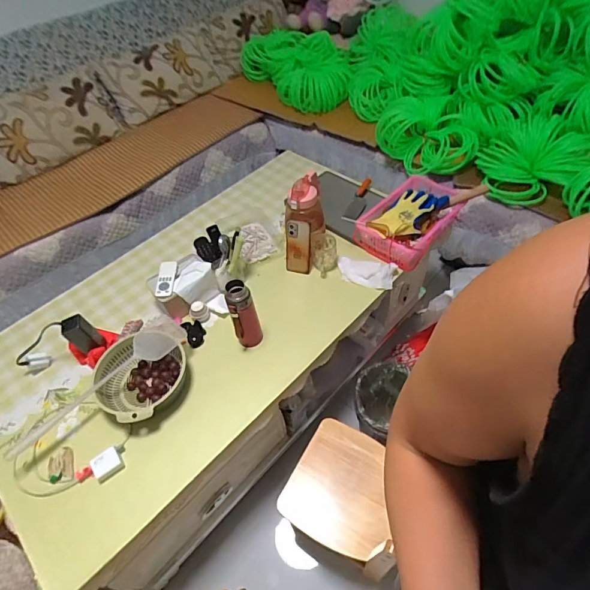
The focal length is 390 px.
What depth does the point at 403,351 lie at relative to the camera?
155.6 cm

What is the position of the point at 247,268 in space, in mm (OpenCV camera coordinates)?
(-153, -86, 1265)

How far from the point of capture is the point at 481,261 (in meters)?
1.712

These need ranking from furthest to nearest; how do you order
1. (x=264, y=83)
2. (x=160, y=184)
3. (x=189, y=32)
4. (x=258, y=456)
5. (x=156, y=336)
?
(x=264, y=83) > (x=189, y=32) > (x=160, y=184) > (x=258, y=456) > (x=156, y=336)

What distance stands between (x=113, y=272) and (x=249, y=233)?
46.2 centimetres

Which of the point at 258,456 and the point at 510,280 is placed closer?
the point at 510,280

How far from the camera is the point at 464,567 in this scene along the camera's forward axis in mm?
364

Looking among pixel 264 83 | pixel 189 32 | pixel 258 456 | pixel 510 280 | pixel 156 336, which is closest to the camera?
pixel 510 280

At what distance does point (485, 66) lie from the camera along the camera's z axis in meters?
1.864

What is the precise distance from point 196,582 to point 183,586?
4.2cm

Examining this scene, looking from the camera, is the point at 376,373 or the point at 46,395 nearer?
the point at 46,395

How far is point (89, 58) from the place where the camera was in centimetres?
195.9

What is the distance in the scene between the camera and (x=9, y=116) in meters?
1.764

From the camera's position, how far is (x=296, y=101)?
218.8 cm

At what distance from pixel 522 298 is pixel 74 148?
7.346 ft

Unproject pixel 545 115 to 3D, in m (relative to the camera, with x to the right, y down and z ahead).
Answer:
(1.044, -0.747, 1.640)

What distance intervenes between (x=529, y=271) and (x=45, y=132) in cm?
219.0

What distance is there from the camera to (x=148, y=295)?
47.52 inches

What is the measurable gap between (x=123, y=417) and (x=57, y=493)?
205 mm

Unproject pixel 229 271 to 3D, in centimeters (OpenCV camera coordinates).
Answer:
(-19.2, -7.0, 116.5)

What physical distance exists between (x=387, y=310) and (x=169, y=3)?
6.581 feet

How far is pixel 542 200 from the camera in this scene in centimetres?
149.8

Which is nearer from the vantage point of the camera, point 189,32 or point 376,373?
point 376,373
